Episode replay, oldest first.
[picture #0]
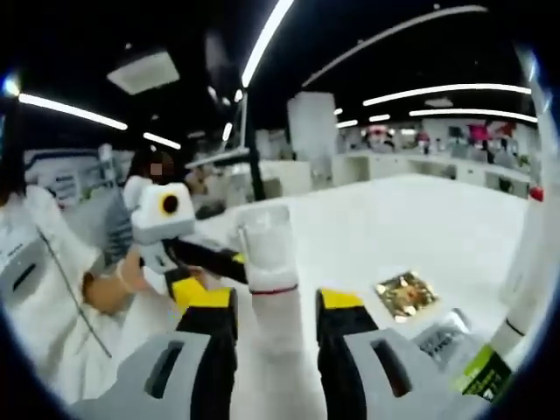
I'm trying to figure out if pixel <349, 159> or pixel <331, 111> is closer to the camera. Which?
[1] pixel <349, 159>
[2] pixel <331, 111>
1
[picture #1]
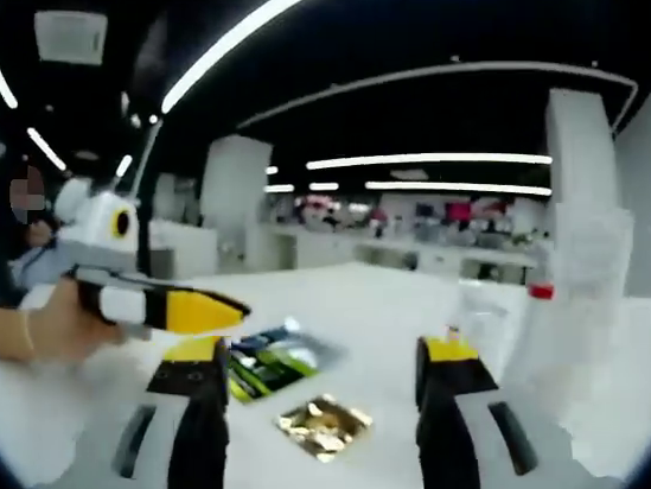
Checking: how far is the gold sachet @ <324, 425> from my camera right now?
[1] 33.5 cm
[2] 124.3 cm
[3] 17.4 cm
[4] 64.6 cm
3
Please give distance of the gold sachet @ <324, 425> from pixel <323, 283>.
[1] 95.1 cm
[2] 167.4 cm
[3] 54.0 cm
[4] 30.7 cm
3
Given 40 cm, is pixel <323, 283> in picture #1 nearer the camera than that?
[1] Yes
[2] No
2
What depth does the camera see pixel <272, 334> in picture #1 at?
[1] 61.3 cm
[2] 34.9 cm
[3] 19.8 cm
2
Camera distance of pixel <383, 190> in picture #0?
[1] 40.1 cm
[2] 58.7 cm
2
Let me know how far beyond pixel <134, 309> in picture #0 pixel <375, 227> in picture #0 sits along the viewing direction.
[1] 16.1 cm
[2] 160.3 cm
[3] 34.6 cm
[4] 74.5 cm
1
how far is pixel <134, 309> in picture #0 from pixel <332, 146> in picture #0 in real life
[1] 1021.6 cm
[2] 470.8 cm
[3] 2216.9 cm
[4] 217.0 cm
2
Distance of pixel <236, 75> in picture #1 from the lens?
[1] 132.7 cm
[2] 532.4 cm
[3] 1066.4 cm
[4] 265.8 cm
4
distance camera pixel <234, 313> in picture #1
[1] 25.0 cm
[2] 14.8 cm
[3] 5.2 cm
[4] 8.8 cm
2
